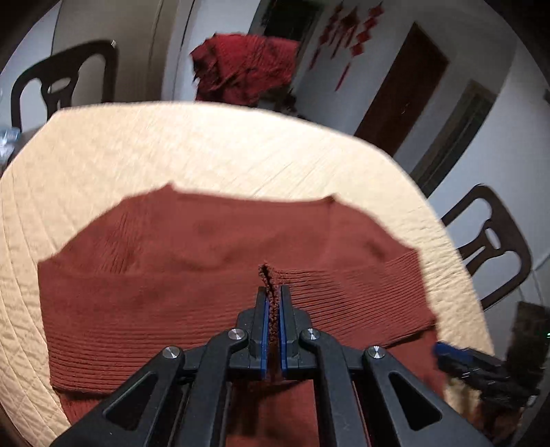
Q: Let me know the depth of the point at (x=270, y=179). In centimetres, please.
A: approx. 26 centimetres
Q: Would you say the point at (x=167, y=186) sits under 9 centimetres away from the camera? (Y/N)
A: N
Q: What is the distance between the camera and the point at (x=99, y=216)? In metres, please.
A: approx. 0.14 metres
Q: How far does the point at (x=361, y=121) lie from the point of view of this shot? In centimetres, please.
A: approx. 186 centimetres
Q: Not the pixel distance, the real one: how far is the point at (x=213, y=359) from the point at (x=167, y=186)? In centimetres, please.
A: approx. 18 centimetres
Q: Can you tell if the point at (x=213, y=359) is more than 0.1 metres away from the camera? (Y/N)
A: N
